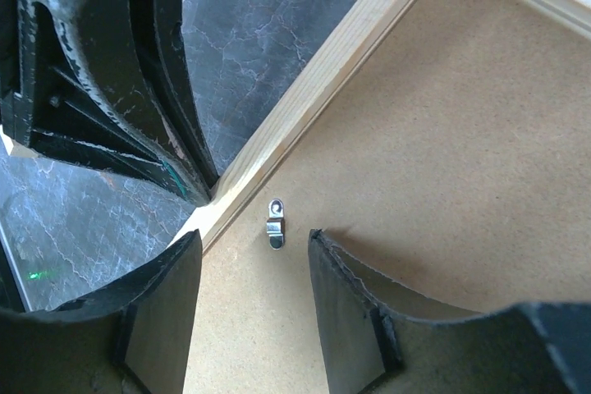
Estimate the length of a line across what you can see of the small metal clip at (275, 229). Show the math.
Physical size ≈ 2.3 cm
Endpoints: (275, 199), (275, 249)
Apparent size = 249 − 199 = 50 px
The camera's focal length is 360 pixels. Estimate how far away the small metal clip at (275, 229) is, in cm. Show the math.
Distance = focal length × physical size ÷ apparent size = 360 × 2.3 ÷ 50 = 16.6 cm
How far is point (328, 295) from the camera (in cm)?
10.8
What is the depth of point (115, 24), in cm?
8.4
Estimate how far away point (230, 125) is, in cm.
19.6
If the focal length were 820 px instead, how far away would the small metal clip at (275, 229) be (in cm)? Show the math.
Distance = focal length × physical size ÷ apparent size = 820 × 2.3 ÷ 50 = 37.7 cm
